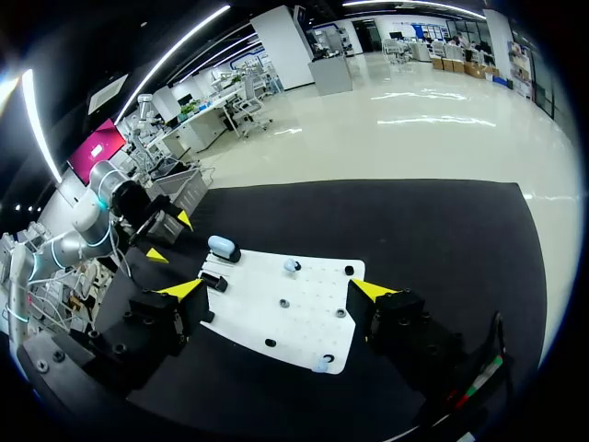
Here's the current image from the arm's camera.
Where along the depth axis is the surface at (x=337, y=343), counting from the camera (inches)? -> 7.6 inches.
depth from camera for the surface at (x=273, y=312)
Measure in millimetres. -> About 253 millimetres.
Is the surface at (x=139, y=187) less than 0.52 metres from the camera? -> yes
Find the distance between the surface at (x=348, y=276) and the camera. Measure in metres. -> Its depth is about 0.248 metres.
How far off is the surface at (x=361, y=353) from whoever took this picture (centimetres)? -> Close to 17.7 centimetres.
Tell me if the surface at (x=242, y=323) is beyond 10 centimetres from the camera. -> yes
